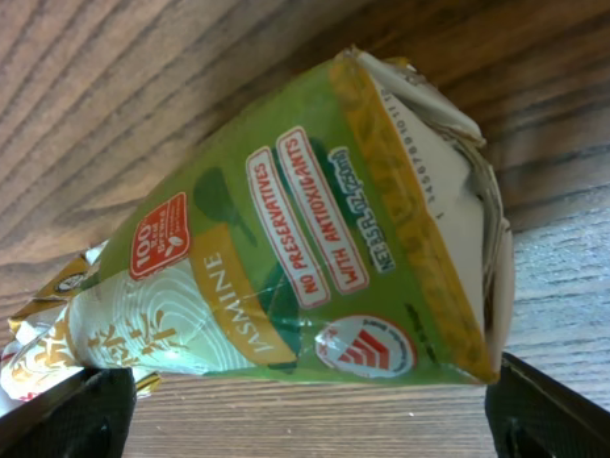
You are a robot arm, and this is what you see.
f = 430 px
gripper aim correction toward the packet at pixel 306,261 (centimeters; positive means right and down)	0.0, -3.9
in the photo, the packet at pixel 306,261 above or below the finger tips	above
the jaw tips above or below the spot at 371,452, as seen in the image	above
